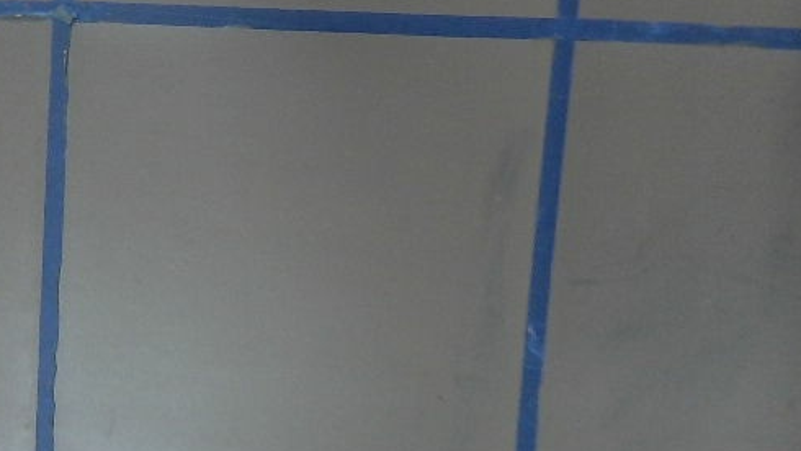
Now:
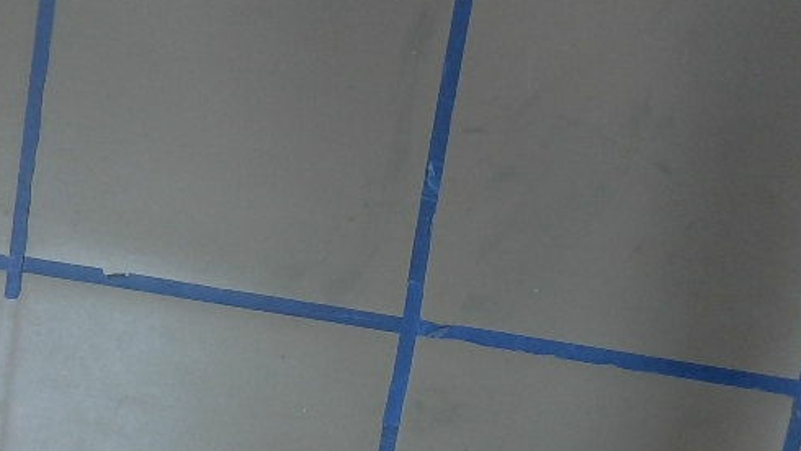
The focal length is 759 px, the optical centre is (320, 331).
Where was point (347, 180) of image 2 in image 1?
[431, 354]
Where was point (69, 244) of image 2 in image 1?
out of view
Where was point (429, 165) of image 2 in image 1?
[528, 328]
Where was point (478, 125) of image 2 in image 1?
[584, 275]
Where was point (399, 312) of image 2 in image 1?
out of view
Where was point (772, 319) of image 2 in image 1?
out of view
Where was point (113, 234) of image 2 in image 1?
[155, 439]
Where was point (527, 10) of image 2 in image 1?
[633, 136]
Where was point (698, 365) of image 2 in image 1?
out of view
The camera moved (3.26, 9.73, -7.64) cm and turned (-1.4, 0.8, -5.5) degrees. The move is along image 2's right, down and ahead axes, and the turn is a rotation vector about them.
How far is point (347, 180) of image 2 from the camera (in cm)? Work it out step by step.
Match in image 1: (431, 354)
Lens distortion: small
With the camera's turn undone = (431, 354) rotated by (1.4, -0.8, 5.5) degrees = (418, 345)
Parallax in y = 345 - 180 = 165 px
Pixels from centre = 345 - 331 = 14 px
Depth = (focal length * move down - pixels from centre * move ahead) / parallax = (759 * 9.73 - 14 * (-7.64)) / 165 = (7385.07 - (-106.96)) / 165 = 7492.03 / 165 = 45.4 cm
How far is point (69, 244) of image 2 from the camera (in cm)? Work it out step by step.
Match in image 1: out of view, so can't triangulate
Estimated depth ≈ 46.9 cm
